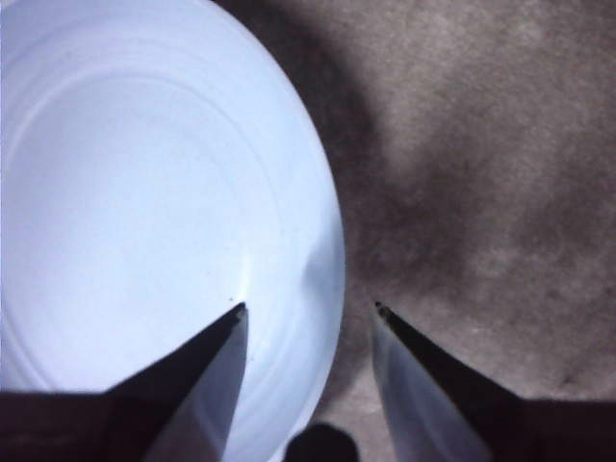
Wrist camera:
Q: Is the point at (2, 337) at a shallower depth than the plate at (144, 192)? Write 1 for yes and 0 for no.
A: 0
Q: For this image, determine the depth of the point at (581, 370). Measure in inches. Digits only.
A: 5.1
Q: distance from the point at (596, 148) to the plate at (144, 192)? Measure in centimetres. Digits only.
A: 15.6
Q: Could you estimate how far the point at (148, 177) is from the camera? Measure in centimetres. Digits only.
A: 17.2
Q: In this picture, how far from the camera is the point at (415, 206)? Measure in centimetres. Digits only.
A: 14.3
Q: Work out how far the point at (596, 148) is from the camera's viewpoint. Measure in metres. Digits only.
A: 0.125
